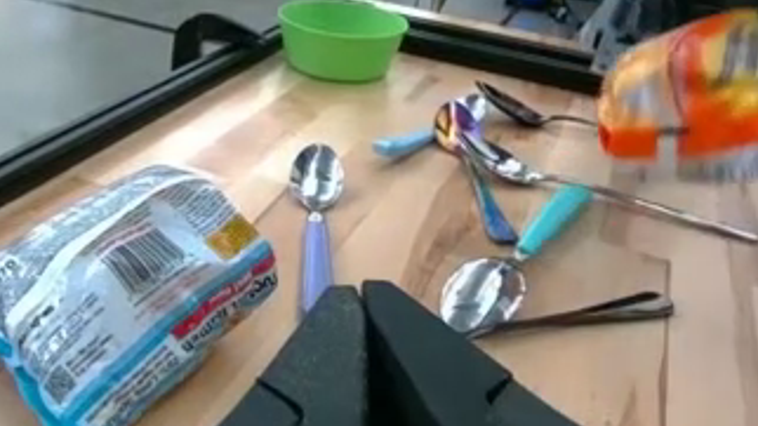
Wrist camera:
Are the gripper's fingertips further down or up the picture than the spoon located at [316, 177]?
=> Down
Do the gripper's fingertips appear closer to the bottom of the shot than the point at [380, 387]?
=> No
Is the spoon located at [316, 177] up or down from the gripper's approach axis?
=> Down
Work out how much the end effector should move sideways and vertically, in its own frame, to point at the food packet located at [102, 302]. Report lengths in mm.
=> 81 millimeters to the left; 89 millimeters down
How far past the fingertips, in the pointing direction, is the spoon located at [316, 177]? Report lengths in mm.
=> Approx. 365 millimeters
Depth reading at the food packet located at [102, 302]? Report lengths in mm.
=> Approx. 294 millimeters
